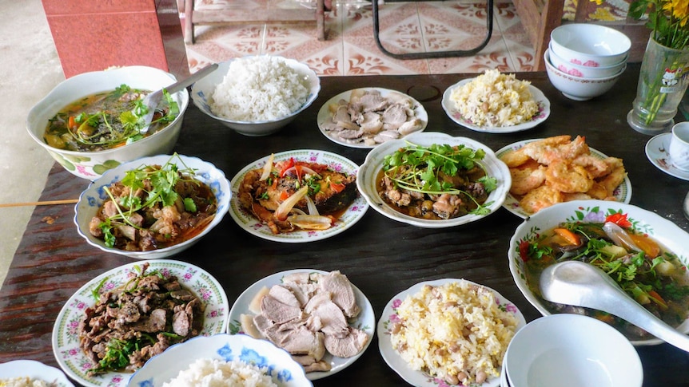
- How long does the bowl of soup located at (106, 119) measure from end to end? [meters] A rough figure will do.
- I'd say 0.24 m.
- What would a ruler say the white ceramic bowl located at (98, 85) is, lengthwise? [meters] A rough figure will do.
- 0.24 m or so.
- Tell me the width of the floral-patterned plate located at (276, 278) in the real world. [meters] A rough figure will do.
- Something like 0.17 m.
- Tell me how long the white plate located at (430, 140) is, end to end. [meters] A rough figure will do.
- 0.21 m end to end.
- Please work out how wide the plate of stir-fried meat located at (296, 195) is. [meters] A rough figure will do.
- Approximately 0.17 m.
